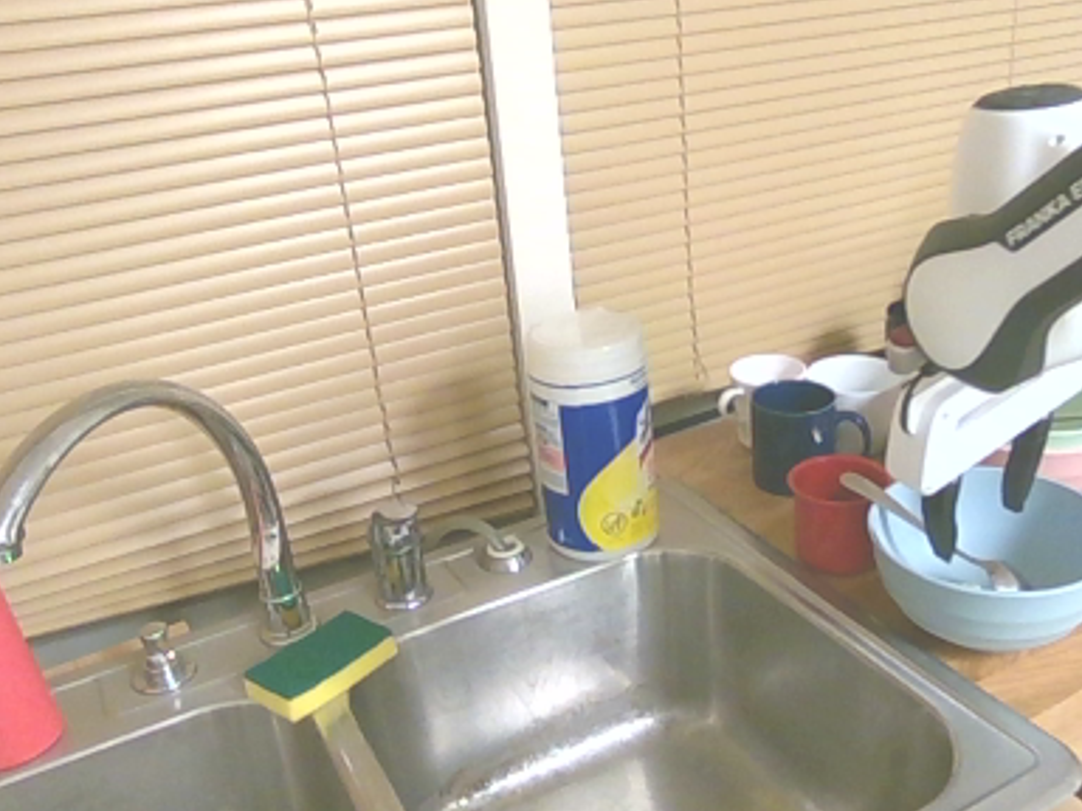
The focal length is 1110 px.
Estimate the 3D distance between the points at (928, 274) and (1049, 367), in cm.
8.3
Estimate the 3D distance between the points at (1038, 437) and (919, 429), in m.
0.159
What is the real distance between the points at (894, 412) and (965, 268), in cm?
17.7
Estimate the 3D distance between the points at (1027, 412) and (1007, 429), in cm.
2.2
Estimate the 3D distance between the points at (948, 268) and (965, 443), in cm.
20.1
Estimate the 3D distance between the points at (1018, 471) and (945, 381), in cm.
17.0
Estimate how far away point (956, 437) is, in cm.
75.3
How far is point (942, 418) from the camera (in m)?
0.732
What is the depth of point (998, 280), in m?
0.572
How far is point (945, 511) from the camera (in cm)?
80.3
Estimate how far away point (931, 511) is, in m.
0.818
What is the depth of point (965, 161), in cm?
69.0
